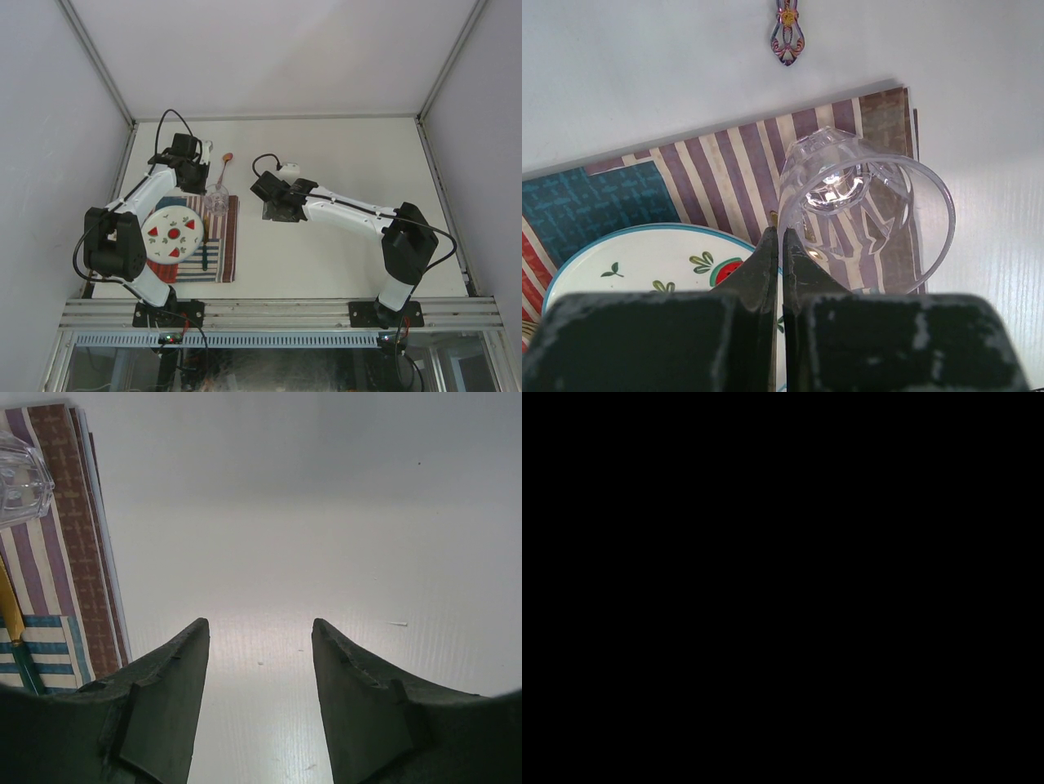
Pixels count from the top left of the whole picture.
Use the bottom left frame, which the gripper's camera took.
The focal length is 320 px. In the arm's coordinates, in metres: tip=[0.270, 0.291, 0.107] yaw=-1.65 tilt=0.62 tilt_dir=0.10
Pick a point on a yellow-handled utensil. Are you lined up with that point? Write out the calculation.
Yellow-handled utensil: at (9, 612)
Where the gripper would land if lowered vertically: (275, 574)
Offset right in the picture: about -0.229 m
Offset up in the picture: about -0.041 m
Picture right, in the arm's axes = (cos(yaw), sin(yaw)) = (cos(-1.65), sin(-1.65)) = (-0.079, -0.997)
Picture up, in the arm's axes = (-sin(yaw), cos(yaw)) = (0.997, -0.079)
Move = offset right * picture right + offset up * picture up = -0.229 * (-0.079, -0.997) + (-0.041) * (0.997, -0.079) = (-0.023, 0.232) m
New position = tip + move = (0.270, 0.291) + (-0.023, 0.232) = (0.247, 0.523) m
Distance to move = sqrt((-0.023)^2 + 0.232^2) = 0.233 m
Lined up (within 0.02 m)? 0.233 >= 0.02, so no
